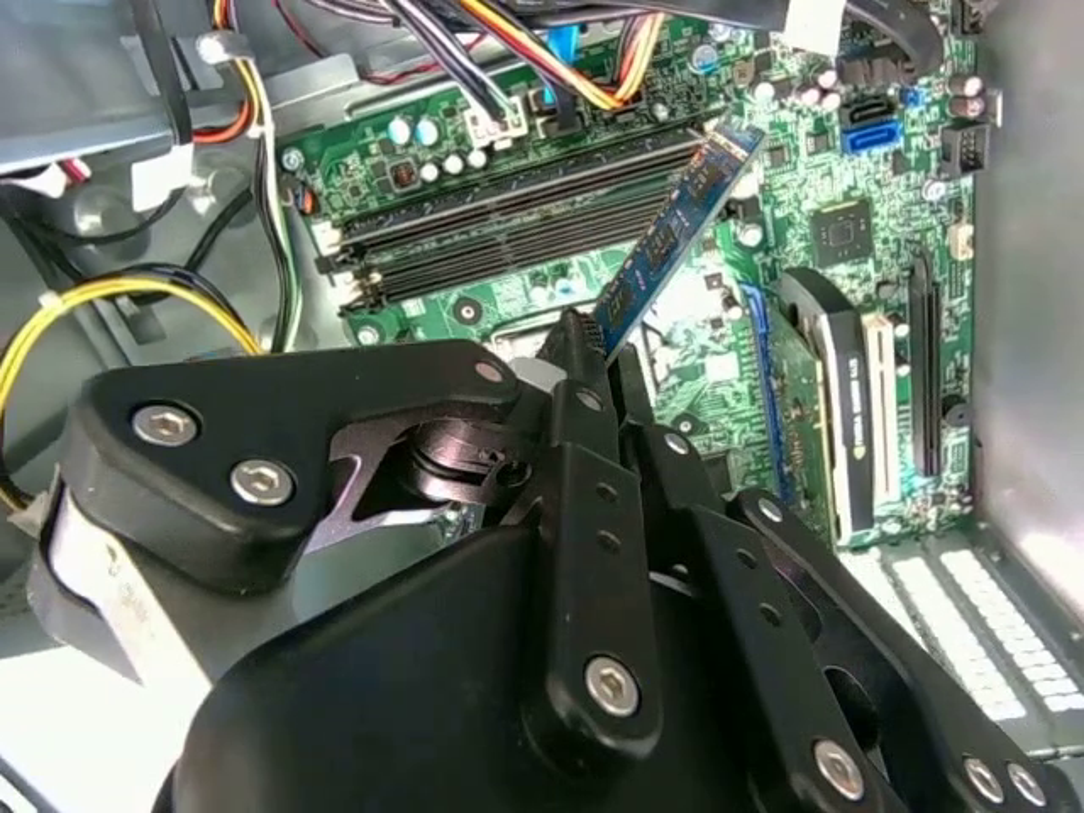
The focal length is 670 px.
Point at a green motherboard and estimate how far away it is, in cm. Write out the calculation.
Position in the image: (424, 219)
Edges: (324, 264), (970, 292)
Span in pixels = √((970 - 324)² + (292 - 264)²) = 647 px
Physical span ≈ 24.8 cm
Depth = focal length × physical span / span in pixels = 670 × 24.8 / 647 = 25.7 cm
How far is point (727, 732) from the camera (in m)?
0.07
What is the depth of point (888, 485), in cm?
28.9
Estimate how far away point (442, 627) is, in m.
0.07
